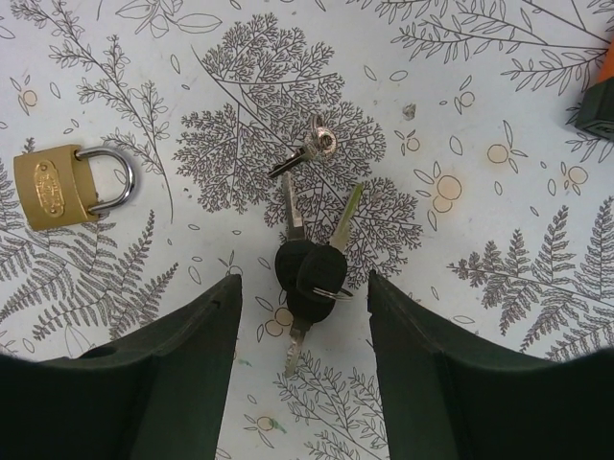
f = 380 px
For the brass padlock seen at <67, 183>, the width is 36 mm.
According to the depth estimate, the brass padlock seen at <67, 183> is 173 mm from the camera.
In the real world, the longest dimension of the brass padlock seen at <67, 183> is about 56 mm.
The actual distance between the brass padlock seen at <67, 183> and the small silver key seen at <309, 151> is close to 113 mm.
